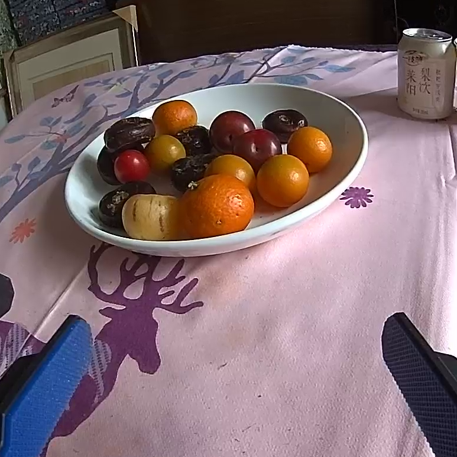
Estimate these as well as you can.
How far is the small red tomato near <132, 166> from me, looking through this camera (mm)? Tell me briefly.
Along the camera's viewing axis, the small red tomato near <132, 166> is 278 mm out.
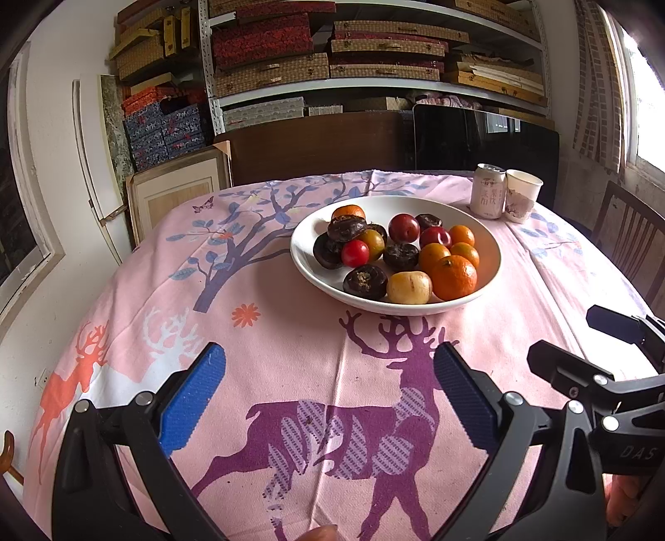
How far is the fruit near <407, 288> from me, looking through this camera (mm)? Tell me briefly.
Along the camera's viewing axis, the fruit near <407, 288> is 204 mm out.
